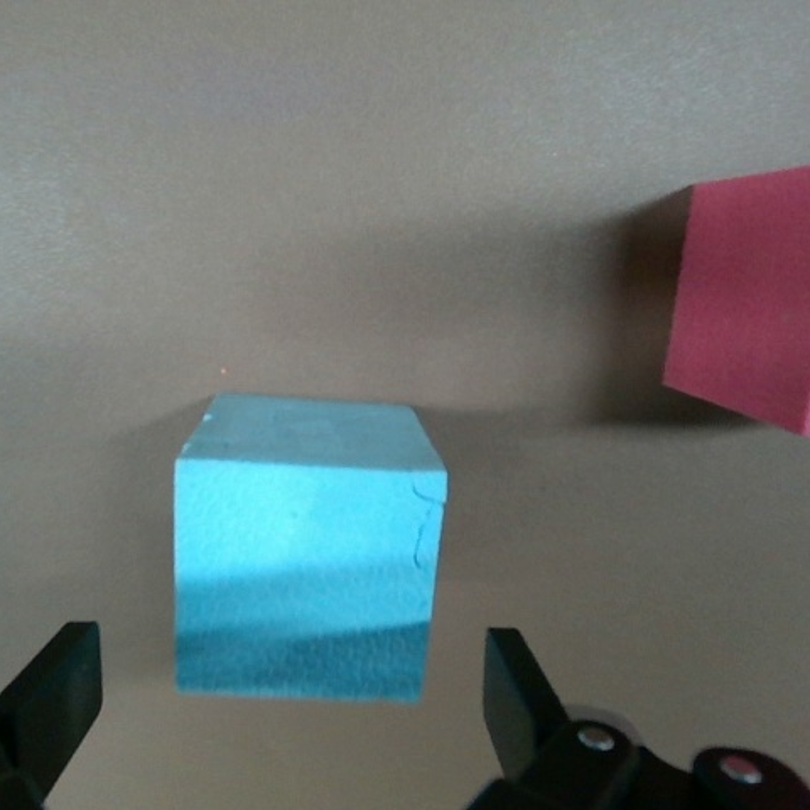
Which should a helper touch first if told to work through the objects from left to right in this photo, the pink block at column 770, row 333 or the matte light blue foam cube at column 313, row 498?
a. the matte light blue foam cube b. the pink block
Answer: a
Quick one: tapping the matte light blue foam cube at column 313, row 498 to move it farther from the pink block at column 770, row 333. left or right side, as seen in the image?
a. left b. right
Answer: b
